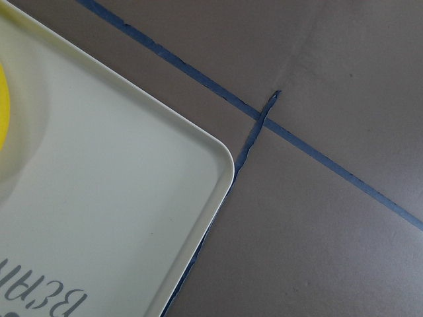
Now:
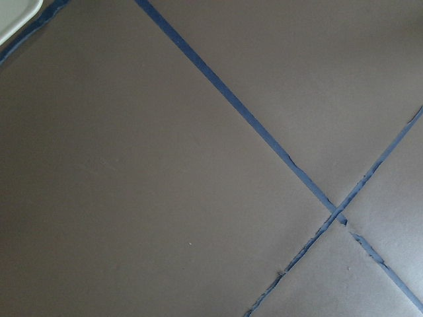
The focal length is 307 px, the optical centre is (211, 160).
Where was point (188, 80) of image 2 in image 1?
[344, 194]
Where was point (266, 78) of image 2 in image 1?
[399, 169]
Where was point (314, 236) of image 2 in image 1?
out of view
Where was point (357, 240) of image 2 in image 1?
out of view
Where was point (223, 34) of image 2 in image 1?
[360, 145]
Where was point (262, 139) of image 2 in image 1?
[408, 221]
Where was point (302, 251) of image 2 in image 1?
out of view
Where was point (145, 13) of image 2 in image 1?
[302, 151]
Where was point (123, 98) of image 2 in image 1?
[301, 229]
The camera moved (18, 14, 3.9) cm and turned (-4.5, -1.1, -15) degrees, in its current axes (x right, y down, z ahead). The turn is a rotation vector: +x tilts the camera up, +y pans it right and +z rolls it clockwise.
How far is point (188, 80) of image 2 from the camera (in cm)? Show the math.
Match in image 1: (344, 194)
Lens distortion: small
Without the rotation = (344, 194) rotated by (4.5, 1.1, 15) degrees = (339, 204)
Shift in x = 339 - 188 = 151 px
Pixels from centre = 339 - 211 = 128 px
Depth = (focal length * move right - pixels from centre * move ahead) / shift = (307 * 18 - 128 * 3.9) / 151 = (5526 - 499.2) / 151 = 5026.8 / 151 = 33.3 cm
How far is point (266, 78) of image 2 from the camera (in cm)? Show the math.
Match in image 1: (399, 169)
Lens distortion: small
Without the rotation = (399, 169) rotated by (4.5, 1.1, 15) degrees = (400, 195)
Shift in x = 400 - 266 = 134 px
Pixels from centre = 400 - 211 = 189 px
Depth = (focal length * move right - pixels from centre * move ahead) / shift = (307 * 18 - 189 * 3.9) / 134 = (5526 - 737.1) / 134 = 4788.9 / 134 = 35.7 cm
